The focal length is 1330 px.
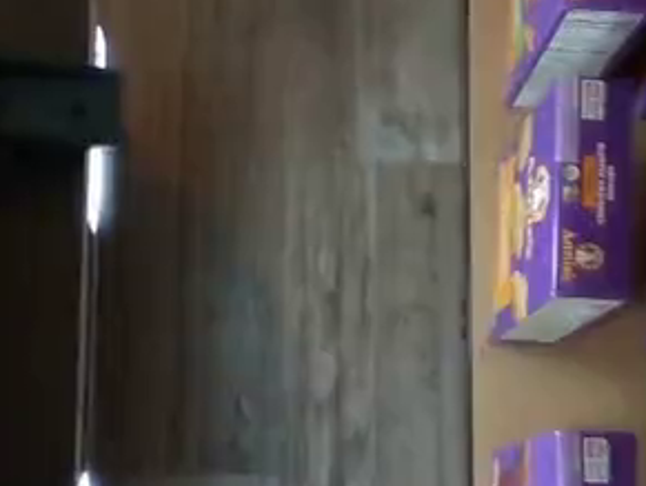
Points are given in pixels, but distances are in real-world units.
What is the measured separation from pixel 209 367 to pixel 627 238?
375mm

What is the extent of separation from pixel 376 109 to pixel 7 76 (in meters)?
0.445

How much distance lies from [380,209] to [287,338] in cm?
12.8

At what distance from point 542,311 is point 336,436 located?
257 mm

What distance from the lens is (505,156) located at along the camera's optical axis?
100.0 centimetres

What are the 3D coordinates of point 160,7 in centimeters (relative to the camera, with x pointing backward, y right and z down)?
(-110.1, -13.4, -19.4)

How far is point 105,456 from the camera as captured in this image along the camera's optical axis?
1.015 metres

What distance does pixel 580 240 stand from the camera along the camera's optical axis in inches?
31.09

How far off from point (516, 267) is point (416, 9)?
0.312m

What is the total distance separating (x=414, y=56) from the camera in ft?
3.614

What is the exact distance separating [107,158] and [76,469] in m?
0.170

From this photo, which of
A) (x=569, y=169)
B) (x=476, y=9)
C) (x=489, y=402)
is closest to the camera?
(x=569, y=169)

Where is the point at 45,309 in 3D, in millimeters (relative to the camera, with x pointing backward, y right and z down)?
(-698, -144, 34)

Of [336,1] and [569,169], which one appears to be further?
[336,1]

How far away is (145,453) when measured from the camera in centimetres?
101.7

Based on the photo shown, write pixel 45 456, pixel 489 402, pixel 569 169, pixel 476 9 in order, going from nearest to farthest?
pixel 45 456 → pixel 569 169 → pixel 489 402 → pixel 476 9

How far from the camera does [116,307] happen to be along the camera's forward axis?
3.418 ft

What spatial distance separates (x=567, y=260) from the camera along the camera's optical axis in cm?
78.7

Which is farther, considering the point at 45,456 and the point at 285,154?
the point at 285,154

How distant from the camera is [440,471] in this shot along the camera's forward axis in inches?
40.40

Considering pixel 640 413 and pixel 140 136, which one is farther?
pixel 140 136

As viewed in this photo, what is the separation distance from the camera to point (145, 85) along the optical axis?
108.5cm

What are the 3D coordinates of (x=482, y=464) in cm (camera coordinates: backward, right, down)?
(-96.2, 11.5, 15.9)
